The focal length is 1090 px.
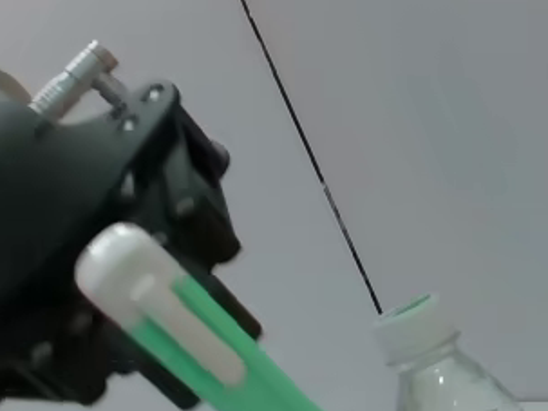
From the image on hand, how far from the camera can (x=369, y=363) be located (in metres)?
1.024

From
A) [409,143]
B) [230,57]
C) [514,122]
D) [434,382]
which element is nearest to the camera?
[434,382]

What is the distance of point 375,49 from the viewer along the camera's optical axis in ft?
2.898

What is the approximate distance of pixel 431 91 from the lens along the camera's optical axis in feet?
2.753

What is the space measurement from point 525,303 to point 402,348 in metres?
0.431

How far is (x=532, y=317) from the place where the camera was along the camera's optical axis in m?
0.838

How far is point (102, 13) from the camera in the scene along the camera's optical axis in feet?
3.204

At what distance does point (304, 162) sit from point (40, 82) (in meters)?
0.244

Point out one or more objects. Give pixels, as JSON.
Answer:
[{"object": "knife", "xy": [254, 393]}]

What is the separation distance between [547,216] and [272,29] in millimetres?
346

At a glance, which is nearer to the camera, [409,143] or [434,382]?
[434,382]

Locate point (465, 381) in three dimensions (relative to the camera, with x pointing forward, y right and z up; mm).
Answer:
(432, 77, -70)

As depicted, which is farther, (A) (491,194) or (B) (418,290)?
(B) (418,290)

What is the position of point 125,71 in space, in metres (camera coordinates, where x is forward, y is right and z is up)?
(0.977, -0.127, 0.115)

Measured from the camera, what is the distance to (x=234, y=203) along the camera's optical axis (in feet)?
3.274

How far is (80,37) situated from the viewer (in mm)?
967

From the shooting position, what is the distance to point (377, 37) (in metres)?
0.875

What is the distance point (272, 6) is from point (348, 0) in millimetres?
122
